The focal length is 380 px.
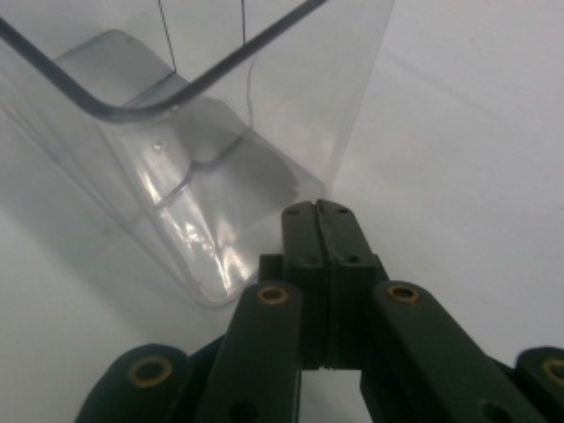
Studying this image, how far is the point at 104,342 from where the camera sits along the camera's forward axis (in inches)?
4.37

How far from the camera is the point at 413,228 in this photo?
13.3 cm

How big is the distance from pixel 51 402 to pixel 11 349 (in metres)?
0.02

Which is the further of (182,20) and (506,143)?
(182,20)

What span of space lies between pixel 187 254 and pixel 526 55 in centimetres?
17.9

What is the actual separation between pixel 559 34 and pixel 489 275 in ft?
0.46

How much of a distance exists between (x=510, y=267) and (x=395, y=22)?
12.5 centimetres

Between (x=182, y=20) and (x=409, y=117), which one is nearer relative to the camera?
(x=409, y=117)

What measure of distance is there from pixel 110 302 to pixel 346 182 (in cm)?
8.7

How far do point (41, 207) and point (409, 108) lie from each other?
0.14m

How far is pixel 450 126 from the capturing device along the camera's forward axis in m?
0.15

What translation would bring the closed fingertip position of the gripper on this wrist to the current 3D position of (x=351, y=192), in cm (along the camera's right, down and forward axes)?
(1.7, -1.3, 2.6)

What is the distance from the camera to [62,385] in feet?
0.34

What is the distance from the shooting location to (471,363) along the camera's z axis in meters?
0.05

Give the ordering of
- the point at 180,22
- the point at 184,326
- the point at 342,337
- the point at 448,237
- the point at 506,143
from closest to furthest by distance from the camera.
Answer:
1. the point at 342,337
2. the point at 184,326
3. the point at 448,237
4. the point at 506,143
5. the point at 180,22

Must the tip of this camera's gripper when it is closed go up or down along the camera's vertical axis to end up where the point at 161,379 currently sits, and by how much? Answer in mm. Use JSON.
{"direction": "down", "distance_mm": 17}

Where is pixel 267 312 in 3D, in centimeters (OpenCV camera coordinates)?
(-0.3, 1.7, 6.5)

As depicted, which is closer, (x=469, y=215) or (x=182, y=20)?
(x=469, y=215)

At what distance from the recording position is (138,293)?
11.8cm

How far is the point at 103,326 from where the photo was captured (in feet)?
0.37

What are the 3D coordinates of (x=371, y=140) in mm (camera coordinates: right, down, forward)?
(35, -28, 150)

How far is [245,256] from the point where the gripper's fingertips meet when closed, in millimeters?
20

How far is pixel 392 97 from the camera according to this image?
6.34 inches

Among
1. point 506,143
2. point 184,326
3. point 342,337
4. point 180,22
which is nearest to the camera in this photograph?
point 342,337

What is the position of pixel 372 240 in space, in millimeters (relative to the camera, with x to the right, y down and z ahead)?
(31, 10, 130)

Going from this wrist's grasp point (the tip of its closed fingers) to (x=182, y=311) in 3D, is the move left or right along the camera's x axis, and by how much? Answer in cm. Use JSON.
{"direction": "left", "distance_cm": 3.8}

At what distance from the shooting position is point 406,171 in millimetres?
144
